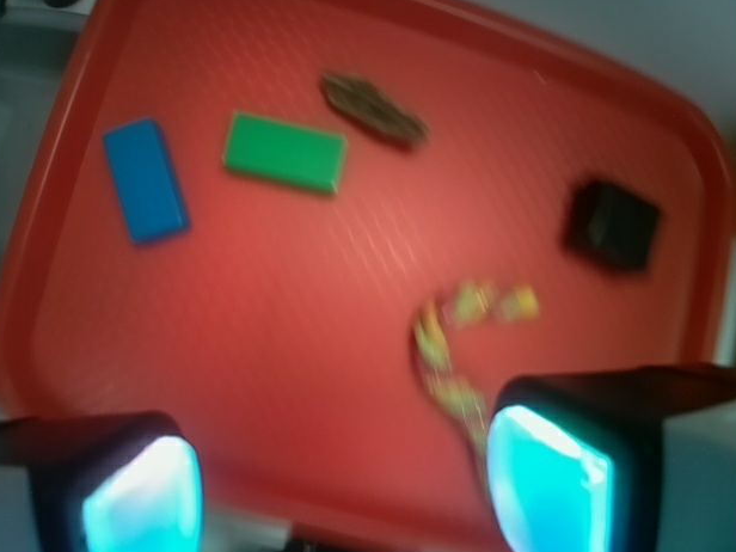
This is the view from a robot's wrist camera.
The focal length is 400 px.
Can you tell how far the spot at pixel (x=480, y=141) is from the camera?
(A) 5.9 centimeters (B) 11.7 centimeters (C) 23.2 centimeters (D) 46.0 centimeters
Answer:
C
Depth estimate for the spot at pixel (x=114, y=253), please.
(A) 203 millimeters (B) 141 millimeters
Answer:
A
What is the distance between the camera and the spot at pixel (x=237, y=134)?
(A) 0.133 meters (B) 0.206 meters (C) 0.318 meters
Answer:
B
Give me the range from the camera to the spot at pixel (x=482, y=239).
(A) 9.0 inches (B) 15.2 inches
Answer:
A
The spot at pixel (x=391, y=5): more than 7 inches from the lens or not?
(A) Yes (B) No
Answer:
A
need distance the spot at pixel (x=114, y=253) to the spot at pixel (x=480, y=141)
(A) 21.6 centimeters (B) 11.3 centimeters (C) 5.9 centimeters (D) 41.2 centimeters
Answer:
A
